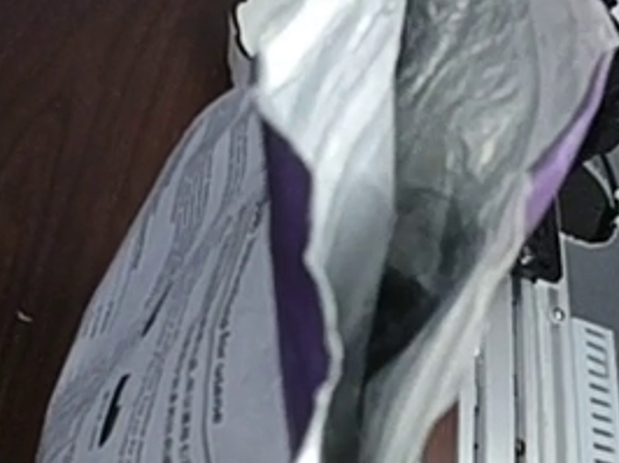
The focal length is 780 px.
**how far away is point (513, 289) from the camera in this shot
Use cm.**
~52.4 centimeters

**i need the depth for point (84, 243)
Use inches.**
~16.3 inches

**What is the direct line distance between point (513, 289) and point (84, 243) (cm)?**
~28.5 centimeters

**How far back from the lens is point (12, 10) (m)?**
~0.482 meters

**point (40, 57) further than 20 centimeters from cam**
yes

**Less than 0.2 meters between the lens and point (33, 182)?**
no

